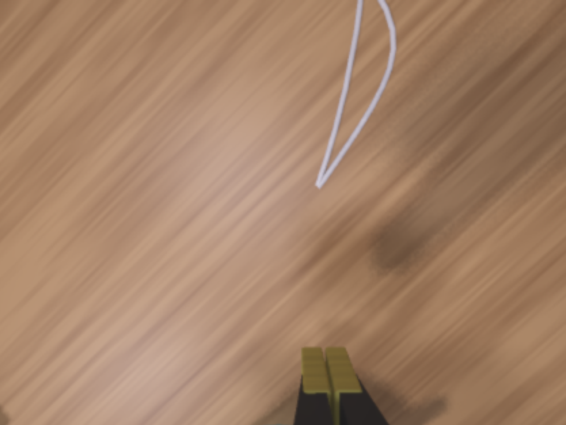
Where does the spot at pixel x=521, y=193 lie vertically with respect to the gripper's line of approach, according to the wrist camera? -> up 72 mm
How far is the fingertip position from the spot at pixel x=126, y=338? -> approximately 139 mm
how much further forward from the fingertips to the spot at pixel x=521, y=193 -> approximately 84 mm
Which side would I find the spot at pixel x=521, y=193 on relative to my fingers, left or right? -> right
